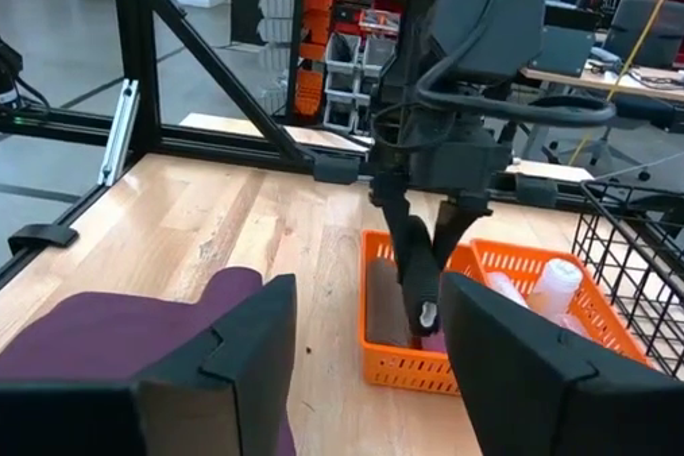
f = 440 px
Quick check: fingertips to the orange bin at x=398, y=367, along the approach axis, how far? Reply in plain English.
Ignoring sideways offset, the orange bin at x=398, y=367 is ahead of the fingertips along the gripper's pointing direction by 17 centimetres.
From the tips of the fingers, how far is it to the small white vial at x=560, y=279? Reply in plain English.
The straight-line distance between the gripper tips and the small white vial at x=560, y=279 is 36 centimetres.
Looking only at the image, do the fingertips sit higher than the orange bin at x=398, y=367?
Yes.
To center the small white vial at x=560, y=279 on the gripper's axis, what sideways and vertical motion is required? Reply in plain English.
Aligning the claw with the small white vial at x=560, y=279 in the gripper's own frame takes 21 centimetres right and 14 centimetres down.
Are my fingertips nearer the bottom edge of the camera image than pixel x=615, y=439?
No.
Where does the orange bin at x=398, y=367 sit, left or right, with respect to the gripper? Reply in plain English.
In this image, the orange bin at x=398, y=367 sits on the gripper's right.
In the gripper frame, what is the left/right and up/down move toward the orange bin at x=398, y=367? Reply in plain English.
Aligning the claw with the orange bin at x=398, y=367 in the gripper's frame takes 4 centimetres right and 16 centimetres down.
